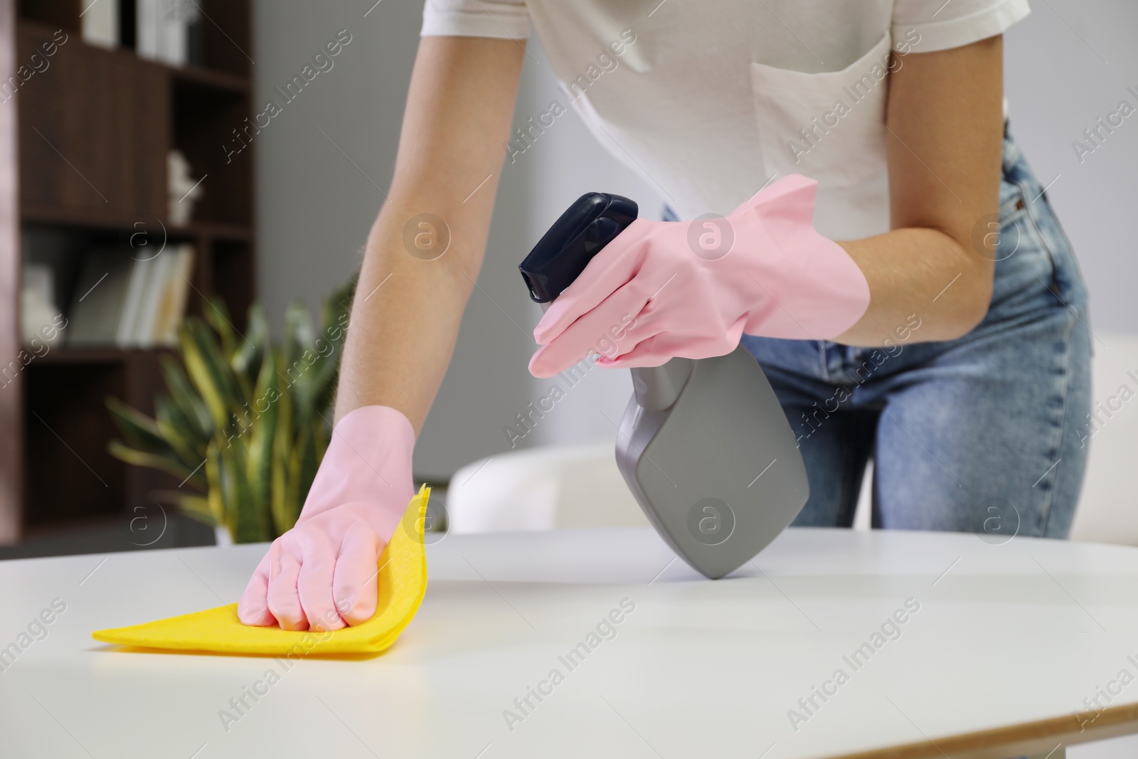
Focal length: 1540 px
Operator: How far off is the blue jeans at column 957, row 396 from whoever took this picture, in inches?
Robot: Around 52.7 inches.
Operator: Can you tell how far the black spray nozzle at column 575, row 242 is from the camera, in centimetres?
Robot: Around 97.6 centimetres.
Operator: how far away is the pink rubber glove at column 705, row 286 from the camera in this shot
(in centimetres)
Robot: Around 101.2 centimetres.
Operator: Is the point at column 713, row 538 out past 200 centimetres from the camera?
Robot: No.
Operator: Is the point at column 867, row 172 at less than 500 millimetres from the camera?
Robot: No.
